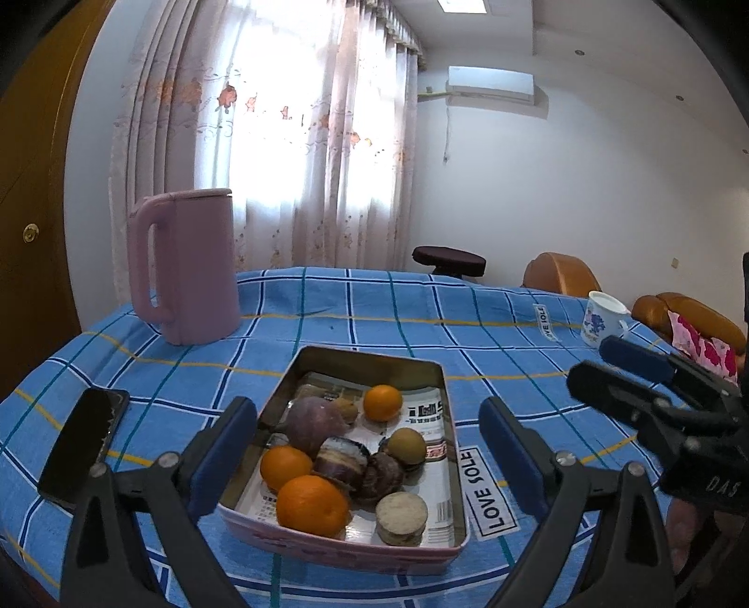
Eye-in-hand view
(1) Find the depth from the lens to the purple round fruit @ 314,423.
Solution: about 20 centimetres
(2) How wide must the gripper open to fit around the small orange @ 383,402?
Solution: about 4 centimetres
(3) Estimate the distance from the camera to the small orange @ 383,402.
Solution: about 25 centimetres
